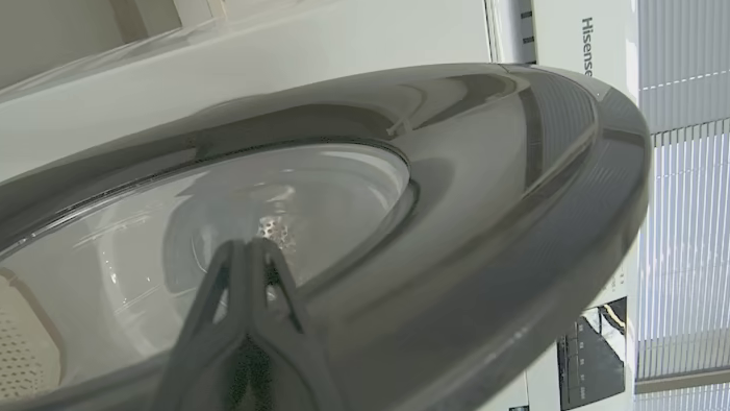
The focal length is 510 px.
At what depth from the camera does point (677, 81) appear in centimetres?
137.7

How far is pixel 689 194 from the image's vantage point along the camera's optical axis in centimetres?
154.2

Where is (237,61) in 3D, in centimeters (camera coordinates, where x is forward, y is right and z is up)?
(43.6, -11.3, 12.9)

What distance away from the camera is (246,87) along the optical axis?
1.464 feet

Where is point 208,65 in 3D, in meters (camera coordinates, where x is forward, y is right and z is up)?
(0.437, -0.141, 0.127)

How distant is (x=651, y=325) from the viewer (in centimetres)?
170.8

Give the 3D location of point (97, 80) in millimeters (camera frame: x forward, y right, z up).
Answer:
(439, -255, 118)

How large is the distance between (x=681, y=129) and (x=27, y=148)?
1513 mm

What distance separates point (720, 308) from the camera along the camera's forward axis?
1.695m

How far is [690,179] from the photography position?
1.523m

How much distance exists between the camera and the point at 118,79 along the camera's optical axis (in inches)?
17.30

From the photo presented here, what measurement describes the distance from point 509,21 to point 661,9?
107.6 cm

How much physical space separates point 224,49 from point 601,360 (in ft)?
1.708

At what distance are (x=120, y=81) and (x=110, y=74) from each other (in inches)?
0.44

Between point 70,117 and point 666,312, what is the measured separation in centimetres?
175.3

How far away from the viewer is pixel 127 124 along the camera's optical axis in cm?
45.9

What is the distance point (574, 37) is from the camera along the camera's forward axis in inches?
17.79
